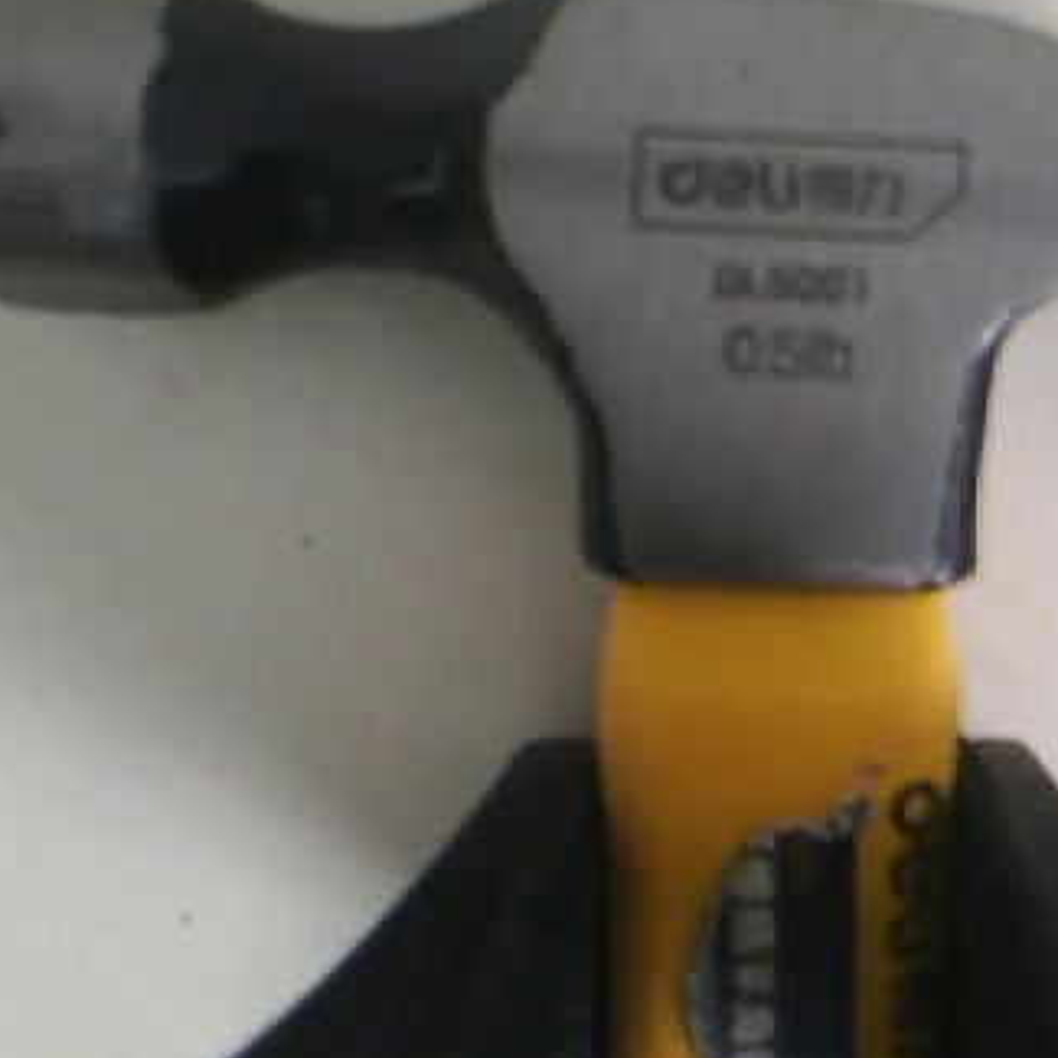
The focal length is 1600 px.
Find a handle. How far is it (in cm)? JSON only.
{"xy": [778, 729], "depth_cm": 9.6}
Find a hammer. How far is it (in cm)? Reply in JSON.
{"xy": [769, 217], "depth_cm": 9.1}
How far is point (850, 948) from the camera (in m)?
0.099
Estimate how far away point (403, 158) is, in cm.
9.0
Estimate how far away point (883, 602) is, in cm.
9.8
